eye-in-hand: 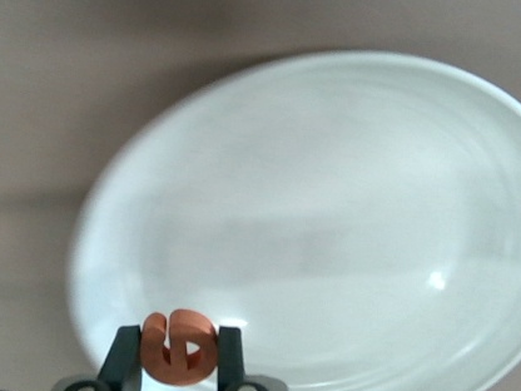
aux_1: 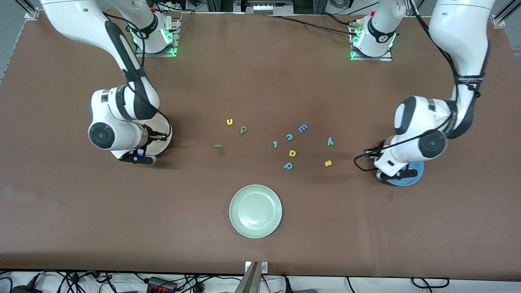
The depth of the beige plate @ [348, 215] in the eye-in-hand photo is 207 mm.
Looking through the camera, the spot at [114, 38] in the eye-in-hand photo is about 164 mm away.
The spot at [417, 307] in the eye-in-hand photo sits 236 mm from the camera.
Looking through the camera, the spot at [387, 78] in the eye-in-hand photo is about 170 mm away.
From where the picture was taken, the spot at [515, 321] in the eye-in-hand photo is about 227 mm away.
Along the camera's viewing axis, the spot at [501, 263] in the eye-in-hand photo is 223 mm out.
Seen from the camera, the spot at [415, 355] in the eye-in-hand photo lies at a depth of 247 mm.
